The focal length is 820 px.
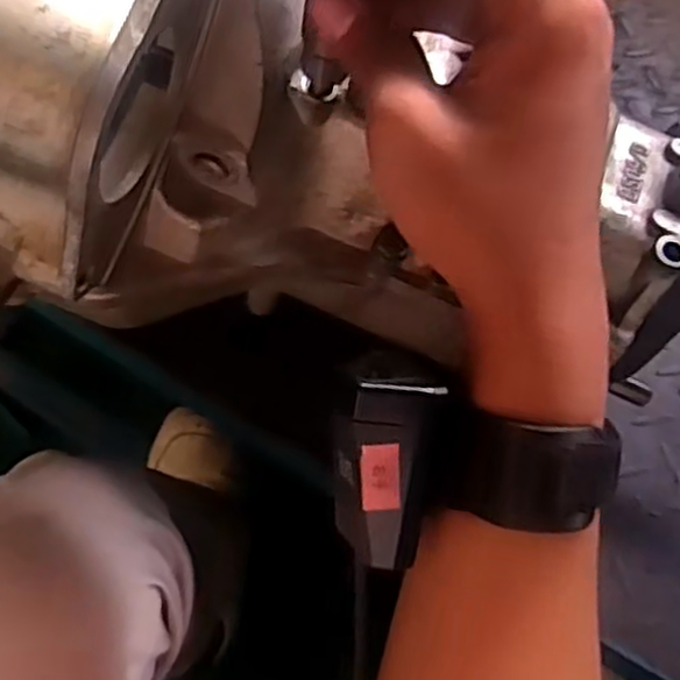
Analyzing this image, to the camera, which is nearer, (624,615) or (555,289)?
(555,289)

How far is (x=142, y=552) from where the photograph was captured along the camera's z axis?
42.0 cm

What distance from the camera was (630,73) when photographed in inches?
23.87

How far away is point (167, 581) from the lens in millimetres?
446

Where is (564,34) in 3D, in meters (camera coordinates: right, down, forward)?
(0.064, -0.087, 0.236)

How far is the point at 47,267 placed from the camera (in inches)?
11.61

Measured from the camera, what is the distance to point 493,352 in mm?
269

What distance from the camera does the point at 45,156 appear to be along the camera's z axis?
0.26m

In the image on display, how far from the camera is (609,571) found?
44.5cm

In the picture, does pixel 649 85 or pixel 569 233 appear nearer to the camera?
pixel 569 233

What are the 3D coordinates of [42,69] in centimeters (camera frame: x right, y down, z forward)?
(-9.1, -8.2, 25.0)

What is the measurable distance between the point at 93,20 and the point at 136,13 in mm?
14

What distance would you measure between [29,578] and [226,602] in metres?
0.42

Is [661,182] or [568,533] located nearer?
[568,533]

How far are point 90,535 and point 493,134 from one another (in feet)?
0.92

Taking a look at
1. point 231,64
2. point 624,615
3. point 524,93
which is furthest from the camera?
point 624,615

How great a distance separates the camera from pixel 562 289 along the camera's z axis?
255 mm

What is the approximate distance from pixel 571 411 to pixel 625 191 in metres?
0.13

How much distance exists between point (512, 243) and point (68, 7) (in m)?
0.15

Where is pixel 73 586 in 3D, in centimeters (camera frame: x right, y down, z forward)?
(-12.9, 11.9, 39.6)

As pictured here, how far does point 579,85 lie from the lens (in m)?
0.24

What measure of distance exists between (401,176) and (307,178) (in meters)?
0.11

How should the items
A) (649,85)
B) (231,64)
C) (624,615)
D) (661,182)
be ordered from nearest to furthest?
(231,64), (661,182), (624,615), (649,85)
